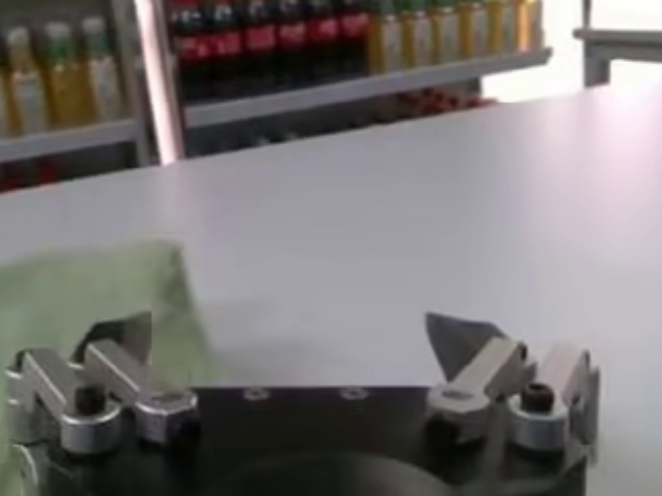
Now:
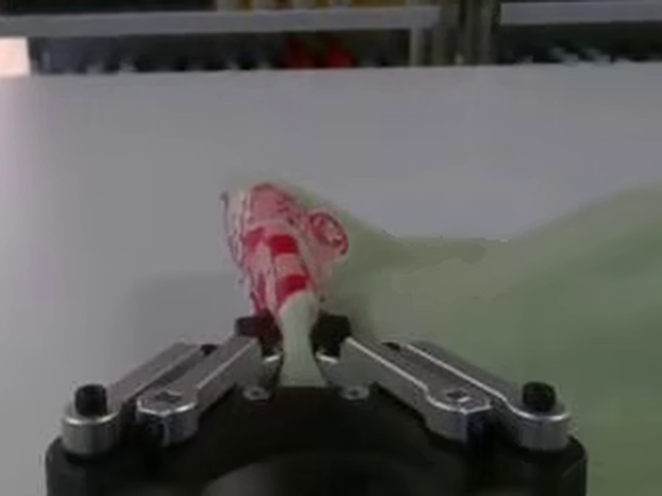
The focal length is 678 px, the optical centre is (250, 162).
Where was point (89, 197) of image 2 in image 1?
out of view
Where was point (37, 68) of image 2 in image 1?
out of view
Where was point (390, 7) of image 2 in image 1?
[88, 126]
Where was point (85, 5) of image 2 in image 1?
out of view
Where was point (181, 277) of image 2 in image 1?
out of view
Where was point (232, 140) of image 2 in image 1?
out of view
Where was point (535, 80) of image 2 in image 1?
[98, 190]
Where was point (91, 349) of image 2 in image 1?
out of view
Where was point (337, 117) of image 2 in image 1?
out of view
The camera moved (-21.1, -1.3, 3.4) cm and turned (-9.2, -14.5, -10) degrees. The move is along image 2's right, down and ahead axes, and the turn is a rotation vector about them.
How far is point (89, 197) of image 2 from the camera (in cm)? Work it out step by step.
Same point in image 1: out of view, so can't triangulate
Depth by eye ~ 38.4 cm
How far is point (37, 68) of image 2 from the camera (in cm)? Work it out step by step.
Same point in image 1: out of view, so can't triangulate
Depth by eye ~ 153.5 cm
